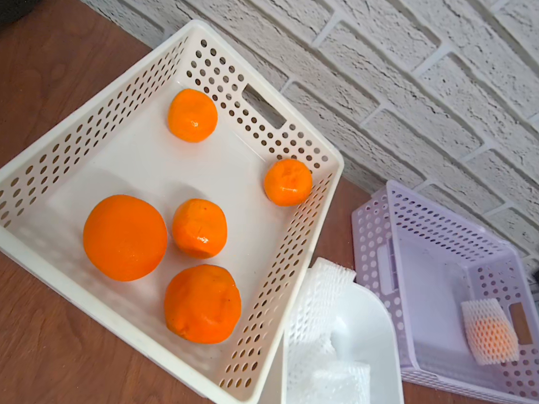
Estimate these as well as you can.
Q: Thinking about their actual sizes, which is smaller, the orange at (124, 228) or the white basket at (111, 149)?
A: orange
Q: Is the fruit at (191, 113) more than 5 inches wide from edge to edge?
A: No
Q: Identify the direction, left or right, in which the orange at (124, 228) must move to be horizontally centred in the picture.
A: right
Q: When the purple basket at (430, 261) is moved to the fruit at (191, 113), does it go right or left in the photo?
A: left
